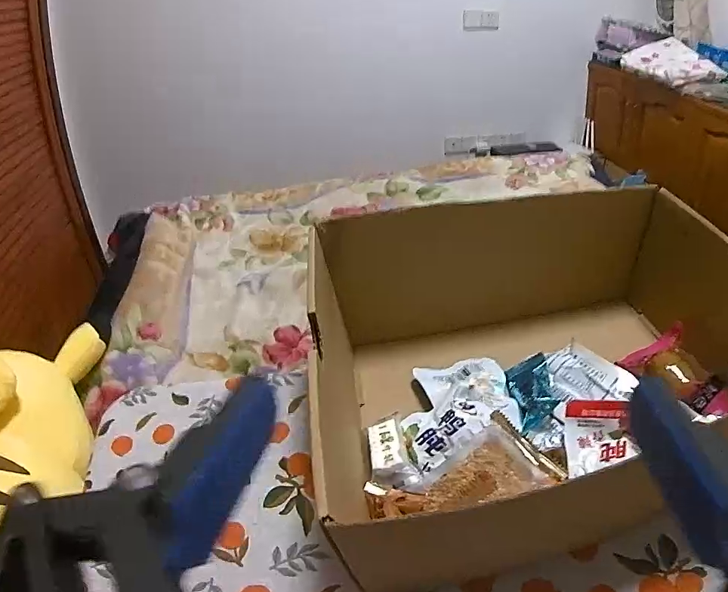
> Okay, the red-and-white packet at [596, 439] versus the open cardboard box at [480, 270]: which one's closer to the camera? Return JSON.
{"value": "red-and-white packet"}
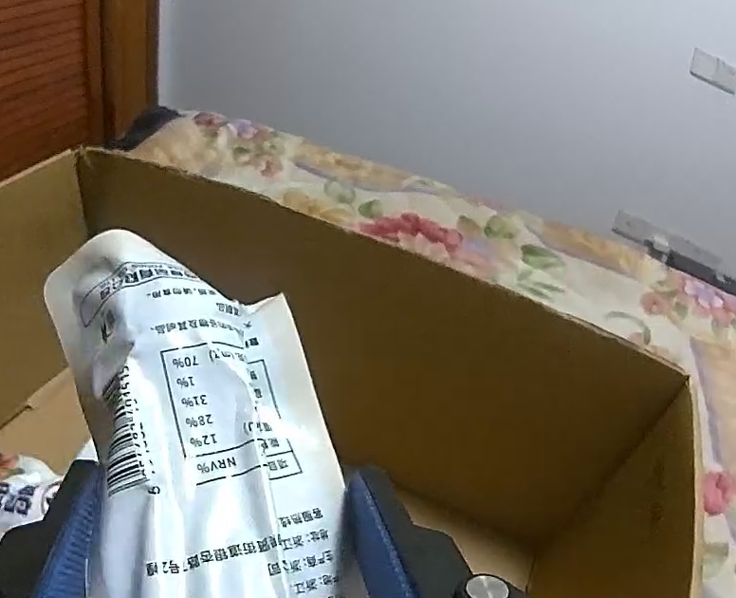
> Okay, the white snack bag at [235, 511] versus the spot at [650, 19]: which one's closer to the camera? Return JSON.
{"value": "white snack bag at [235, 511]"}
